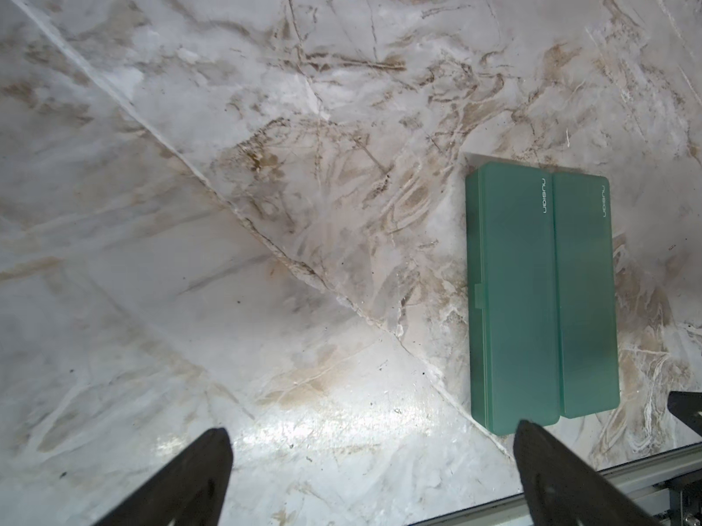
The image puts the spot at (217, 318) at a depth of 188 millimetres.
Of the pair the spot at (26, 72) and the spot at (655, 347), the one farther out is the spot at (655, 347).
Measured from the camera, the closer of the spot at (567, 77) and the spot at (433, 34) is the spot at (433, 34).
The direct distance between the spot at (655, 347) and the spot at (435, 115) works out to 336 millimetres.
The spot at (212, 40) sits 198 millimetres from the camera.
